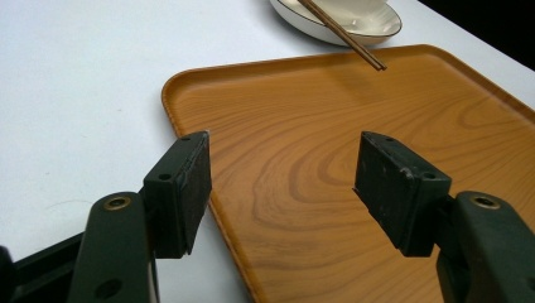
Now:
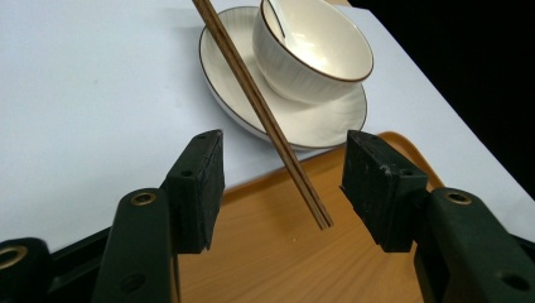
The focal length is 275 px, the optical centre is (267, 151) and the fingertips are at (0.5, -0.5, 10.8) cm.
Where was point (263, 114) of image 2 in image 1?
[320, 13]
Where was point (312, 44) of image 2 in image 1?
out of view
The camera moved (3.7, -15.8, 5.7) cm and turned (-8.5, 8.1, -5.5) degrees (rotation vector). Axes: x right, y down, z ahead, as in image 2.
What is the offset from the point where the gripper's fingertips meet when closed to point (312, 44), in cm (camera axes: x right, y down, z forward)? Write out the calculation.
Same point in image 1: out of view, so can't triangulate
Depth ≈ 27.6 cm
Right of the camera = (x - centre x) × depth / focal length = (312 - 267) × 27.6 / 275 = 4.5 cm
Down from the camera = (y - centre y) × depth / focal length = (44 - 151) × 27.6 / 275 = -10.7 cm
Offset = (right, down, depth) - fingertips = (4.5, -10.7, 27.6) - (0.5, -0.5, 10.8) = (4.0, -10.2, 16.8) cm
Between the fingers? no
